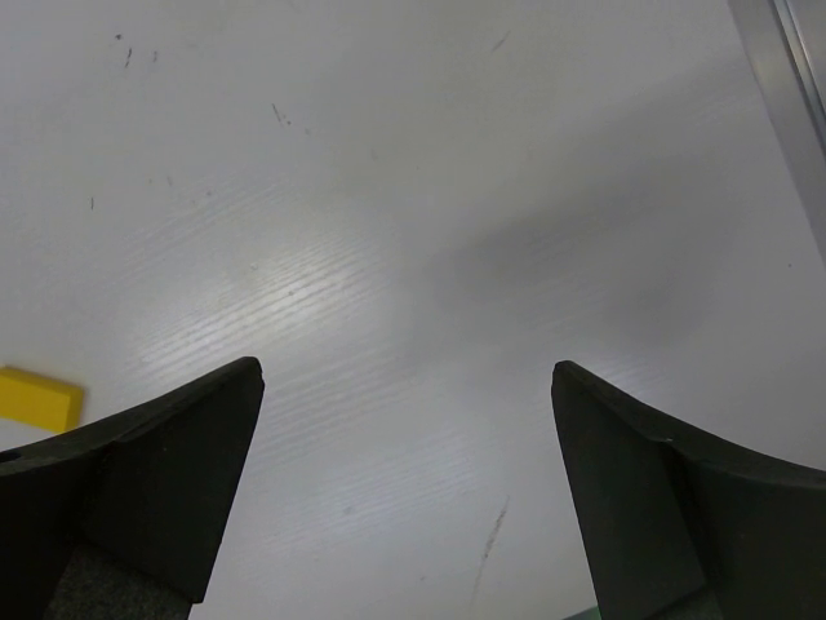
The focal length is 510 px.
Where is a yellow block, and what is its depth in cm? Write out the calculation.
Pixel: (47, 403)
Edge pixels: (31, 423), (44, 378)
Size in the image = sqrt((44 - 31)^2 + (423 - 378)^2) = 47 px
True size: about 2.7 cm
Depth = focal length * true size / size in the image = 510 * 2.7 / 47 = 29.3 cm
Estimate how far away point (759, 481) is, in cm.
6.2
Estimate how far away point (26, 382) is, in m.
0.285
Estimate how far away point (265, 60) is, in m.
0.265
